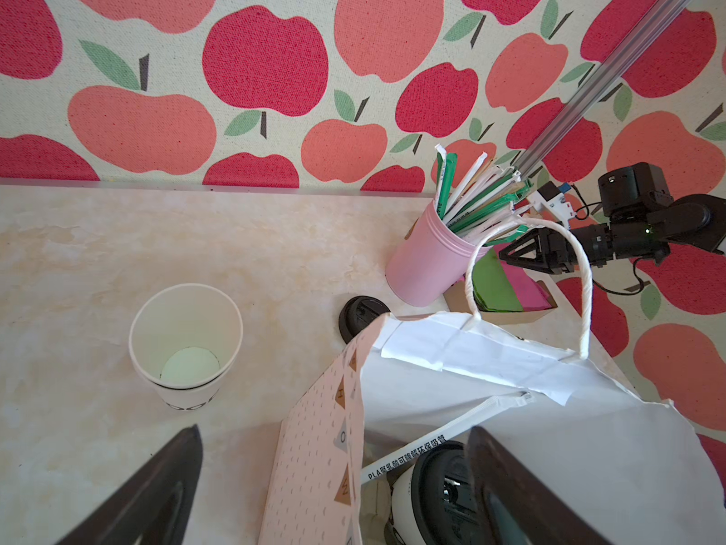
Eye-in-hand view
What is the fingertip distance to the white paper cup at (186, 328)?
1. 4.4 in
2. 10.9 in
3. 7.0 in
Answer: 2.
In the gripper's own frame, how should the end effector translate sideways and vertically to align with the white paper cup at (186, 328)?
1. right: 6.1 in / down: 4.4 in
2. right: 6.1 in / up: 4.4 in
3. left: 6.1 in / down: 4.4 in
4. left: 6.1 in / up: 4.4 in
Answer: 3.
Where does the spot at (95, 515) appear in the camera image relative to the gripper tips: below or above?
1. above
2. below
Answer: 2.
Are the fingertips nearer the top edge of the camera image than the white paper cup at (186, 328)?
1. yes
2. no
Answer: 2.
